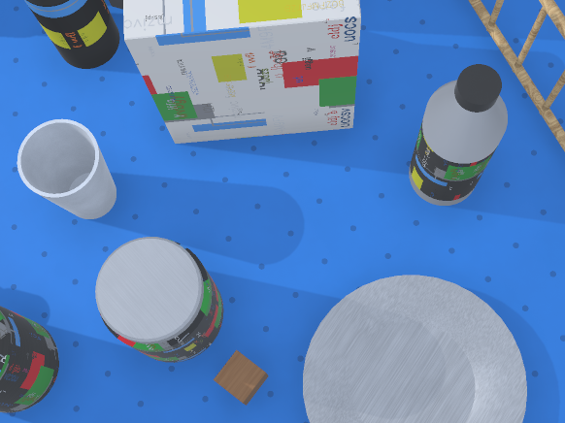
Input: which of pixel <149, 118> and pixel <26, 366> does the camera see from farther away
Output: pixel <149, 118>
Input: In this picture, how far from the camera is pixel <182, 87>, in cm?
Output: 65.5
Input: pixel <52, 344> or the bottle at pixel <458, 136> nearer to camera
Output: bottle at pixel <458, 136>
